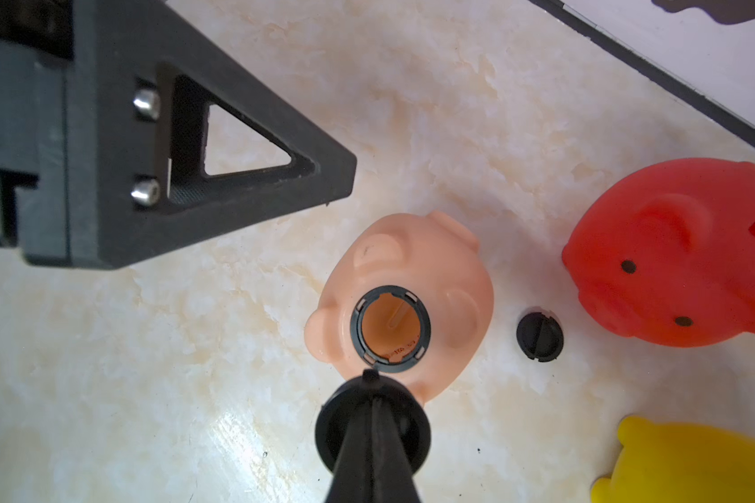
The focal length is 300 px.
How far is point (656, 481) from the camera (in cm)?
17.4
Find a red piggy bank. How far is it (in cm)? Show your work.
Position in the image: (685, 254)
Edge pixels: (685, 159), (686, 346)
Span in the image = √((686 − 685)² + (346 − 159)²) = 187 px
Actual span ≈ 10.8 cm
Distance from the camera = focal length × actual span ÷ span in the image = 300 × 10.8 ÷ 187 = 17.3 cm
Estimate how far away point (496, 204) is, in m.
0.27
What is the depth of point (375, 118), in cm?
30.3
